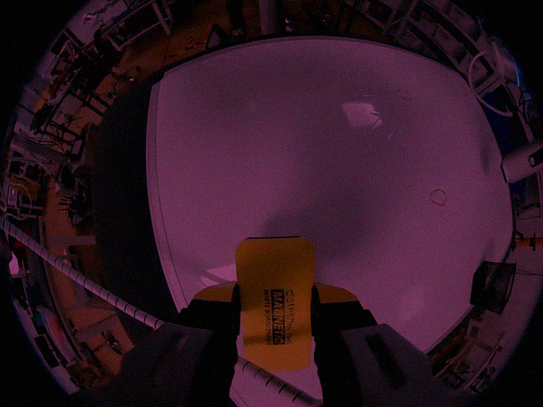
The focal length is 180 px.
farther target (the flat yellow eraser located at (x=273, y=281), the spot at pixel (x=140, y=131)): spot at pixel (x=140, y=131)
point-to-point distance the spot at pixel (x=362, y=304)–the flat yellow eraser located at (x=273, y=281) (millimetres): 133
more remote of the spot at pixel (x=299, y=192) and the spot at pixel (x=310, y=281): spot at pixel (x=299, y=192)
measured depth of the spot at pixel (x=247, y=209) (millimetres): 169
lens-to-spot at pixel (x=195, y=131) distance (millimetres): 180
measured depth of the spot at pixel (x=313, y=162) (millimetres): 173
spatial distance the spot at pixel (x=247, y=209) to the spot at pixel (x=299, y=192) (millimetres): 52
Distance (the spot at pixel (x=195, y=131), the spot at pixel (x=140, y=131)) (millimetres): 102
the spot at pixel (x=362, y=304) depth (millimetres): 158
